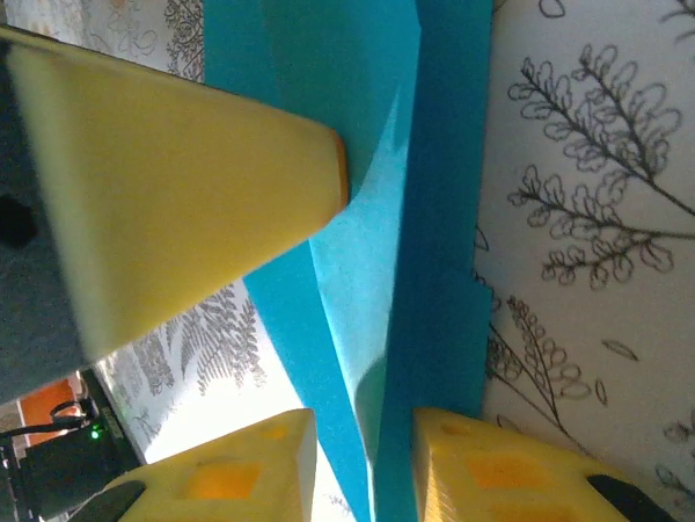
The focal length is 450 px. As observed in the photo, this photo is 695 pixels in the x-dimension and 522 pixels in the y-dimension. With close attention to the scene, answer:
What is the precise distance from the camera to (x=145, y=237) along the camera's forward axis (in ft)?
0.175

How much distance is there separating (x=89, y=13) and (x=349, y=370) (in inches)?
9.56

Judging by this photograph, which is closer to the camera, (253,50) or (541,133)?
(541,133)

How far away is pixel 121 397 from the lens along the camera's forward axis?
37.0 centimetres

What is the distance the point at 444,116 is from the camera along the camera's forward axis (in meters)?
0.078

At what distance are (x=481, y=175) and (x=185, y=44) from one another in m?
0.126

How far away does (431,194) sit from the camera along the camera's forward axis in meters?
0.083

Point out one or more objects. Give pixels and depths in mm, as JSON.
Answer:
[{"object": "paper", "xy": [378, 153], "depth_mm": 84}]

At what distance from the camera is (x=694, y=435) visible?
0.060 m

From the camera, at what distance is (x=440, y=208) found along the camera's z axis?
0.272 feet

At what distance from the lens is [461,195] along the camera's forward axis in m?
0.080

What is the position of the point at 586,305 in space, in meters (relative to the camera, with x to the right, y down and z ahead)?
(0.037, 0.007, 0.068)

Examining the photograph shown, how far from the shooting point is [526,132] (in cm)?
7.0

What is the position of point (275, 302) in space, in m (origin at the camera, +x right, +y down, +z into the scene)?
(-0.020, 0.012, 0.129)

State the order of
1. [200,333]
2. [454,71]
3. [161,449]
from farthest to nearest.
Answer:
[161,449] → [200,333] → [454,71]

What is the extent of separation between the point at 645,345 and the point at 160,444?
12.16 inches

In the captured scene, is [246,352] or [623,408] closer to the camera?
[623,408]

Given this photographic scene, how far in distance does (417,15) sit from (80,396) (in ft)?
1.735
